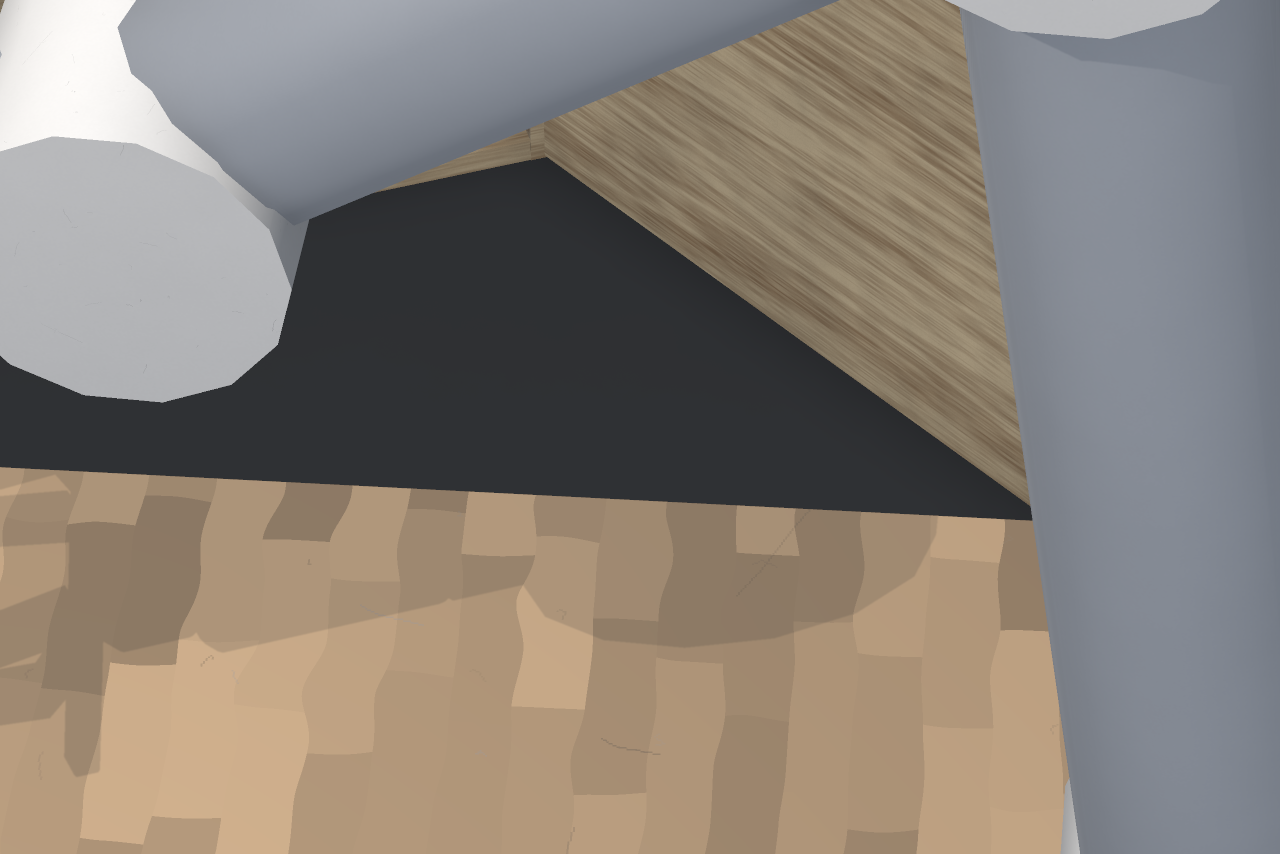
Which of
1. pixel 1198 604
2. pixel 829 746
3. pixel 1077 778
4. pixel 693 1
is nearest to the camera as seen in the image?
pixel 693 1

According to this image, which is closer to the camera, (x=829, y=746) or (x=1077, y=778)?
(x=1077, y=778)

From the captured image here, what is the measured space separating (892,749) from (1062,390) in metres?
0.434

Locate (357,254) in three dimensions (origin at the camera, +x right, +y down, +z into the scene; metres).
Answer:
(-0.164, -0.100, 2.552)

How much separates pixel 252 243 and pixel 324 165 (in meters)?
0.033

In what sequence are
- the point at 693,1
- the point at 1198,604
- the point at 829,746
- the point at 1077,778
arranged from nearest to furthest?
the point at 693,1
the point at 1198,604
the point at 1077,778
the point at 829,746

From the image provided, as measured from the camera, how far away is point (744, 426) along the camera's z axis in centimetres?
245.6

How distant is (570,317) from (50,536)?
3.454ft

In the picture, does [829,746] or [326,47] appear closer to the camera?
[326,47]

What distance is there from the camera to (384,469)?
243.4cm

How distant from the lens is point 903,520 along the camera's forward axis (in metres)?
1.484

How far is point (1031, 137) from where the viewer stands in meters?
0.941

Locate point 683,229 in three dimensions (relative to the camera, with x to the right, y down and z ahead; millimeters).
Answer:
(25, -113, 2532)

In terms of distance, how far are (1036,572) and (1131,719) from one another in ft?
1.307

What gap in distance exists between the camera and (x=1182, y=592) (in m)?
1.032

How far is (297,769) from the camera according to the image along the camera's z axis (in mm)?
1410

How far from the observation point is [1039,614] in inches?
57.27

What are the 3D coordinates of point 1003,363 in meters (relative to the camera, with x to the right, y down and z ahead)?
(0.194, -0.034, 2.357)

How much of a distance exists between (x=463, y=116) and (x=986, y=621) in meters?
0.494

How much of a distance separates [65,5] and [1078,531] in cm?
27.7

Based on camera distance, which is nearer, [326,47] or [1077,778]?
[326,47]

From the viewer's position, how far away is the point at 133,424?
245.8 cm

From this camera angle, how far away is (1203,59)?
3.024 ft
